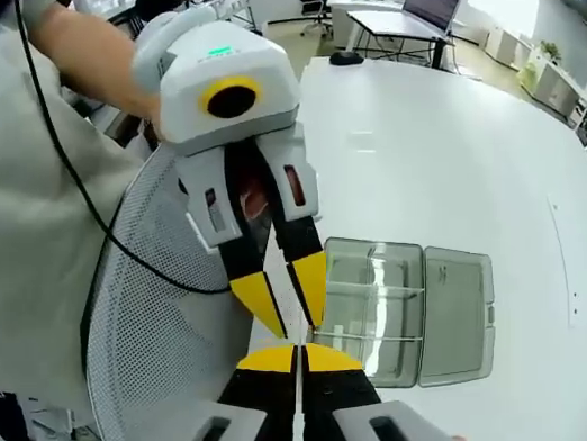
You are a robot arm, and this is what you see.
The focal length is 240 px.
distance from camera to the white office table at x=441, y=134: 39.2 cm
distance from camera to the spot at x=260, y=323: 27.6 cm
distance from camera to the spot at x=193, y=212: 12.9 cm
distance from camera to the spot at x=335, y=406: 5.5 cm
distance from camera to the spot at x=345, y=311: 26.7 cm
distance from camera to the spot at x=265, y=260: 31.4 cm
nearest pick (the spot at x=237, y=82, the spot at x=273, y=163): the spot at x=237, y=82
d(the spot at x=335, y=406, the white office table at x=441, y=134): 50.1 cm
